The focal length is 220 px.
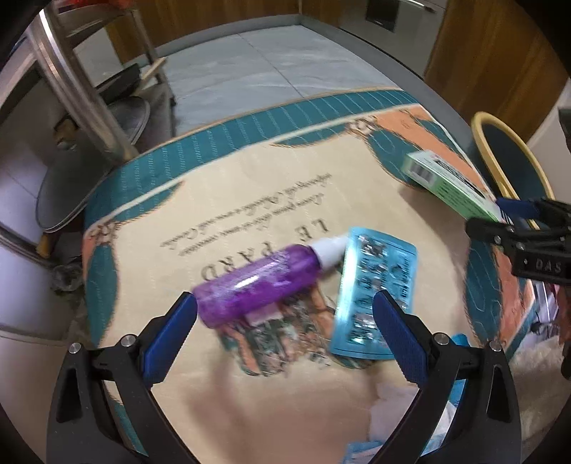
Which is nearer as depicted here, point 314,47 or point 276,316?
point 276,316

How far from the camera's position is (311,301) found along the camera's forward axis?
0.159 metres

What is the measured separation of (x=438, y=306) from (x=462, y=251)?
66 mm

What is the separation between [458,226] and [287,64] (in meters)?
0.878

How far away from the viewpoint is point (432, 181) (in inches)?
5.97

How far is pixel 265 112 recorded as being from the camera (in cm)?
23.4

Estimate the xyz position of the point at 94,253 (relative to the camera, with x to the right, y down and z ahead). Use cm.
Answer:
(-20.7, 2.1, 17.5)

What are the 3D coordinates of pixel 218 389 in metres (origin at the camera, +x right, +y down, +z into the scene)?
(-0.048, 0.118, 0.132)

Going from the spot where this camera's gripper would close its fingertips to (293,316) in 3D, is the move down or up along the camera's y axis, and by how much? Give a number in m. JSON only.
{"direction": "down", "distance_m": 0.026}

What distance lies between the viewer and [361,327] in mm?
135

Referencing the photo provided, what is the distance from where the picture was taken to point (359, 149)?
0.212 meters

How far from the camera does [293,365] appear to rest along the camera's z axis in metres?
0.139

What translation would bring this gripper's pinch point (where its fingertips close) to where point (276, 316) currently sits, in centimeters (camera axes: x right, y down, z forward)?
(-0.5, 2.6, 2.5)

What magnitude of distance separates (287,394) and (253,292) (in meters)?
0.084

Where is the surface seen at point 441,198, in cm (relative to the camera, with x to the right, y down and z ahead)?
(13.6, -3.0, 15.0)

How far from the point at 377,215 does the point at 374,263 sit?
53 millimetres

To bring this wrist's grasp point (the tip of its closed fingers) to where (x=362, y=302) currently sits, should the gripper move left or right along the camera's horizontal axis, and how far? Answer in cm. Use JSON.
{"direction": "right", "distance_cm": 5.6}

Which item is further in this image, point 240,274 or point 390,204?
point 390,204

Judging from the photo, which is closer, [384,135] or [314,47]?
[384,135]

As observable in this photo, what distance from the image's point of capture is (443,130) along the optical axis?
0.220m

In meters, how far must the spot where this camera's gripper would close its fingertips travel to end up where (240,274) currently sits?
0.029

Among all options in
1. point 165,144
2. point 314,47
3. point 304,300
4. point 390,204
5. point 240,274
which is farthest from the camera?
point 314,47

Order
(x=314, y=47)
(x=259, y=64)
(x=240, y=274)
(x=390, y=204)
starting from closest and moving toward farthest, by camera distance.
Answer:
(x=240, y=274) < (x=390, y=204) < (x=259, y=64) < (x=314, y=47)

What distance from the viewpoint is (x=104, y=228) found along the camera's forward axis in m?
0.185

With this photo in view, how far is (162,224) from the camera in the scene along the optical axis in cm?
18.6

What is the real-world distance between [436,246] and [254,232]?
0.169 m
